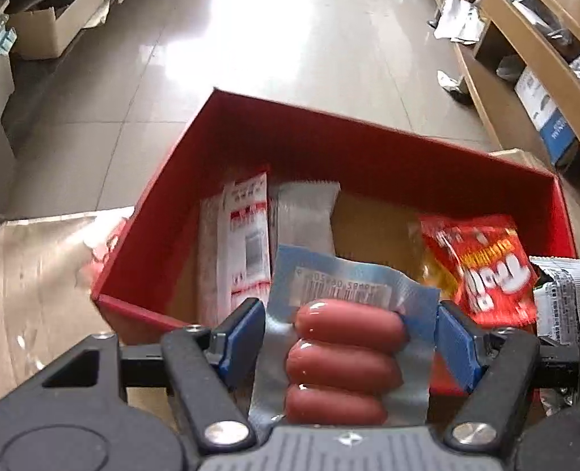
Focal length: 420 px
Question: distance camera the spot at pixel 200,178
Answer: 30.0 cm from the camera.

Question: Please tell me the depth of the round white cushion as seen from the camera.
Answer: I can't tell, because I don't see any round white cushion.

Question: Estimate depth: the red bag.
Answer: Around 24.3 cm.

